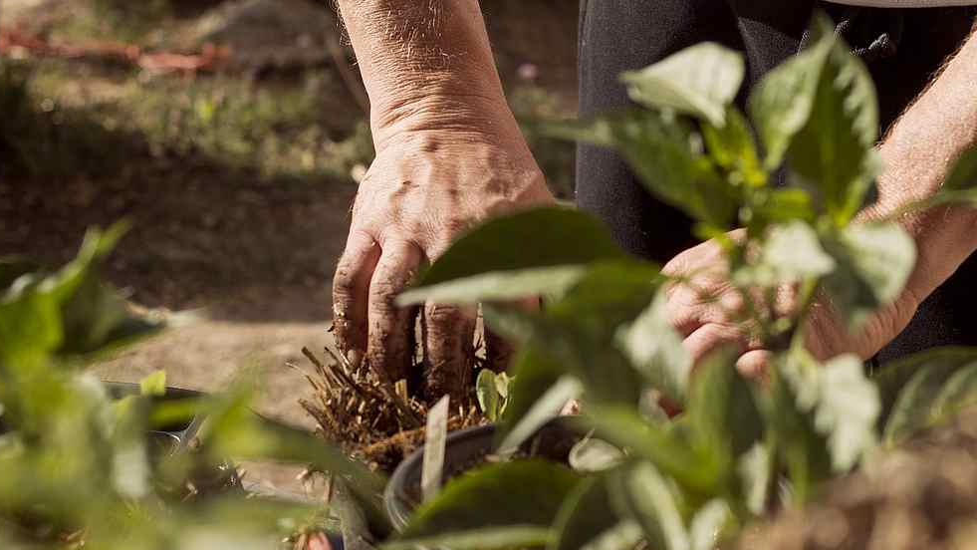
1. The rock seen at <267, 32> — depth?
4.071 metres.
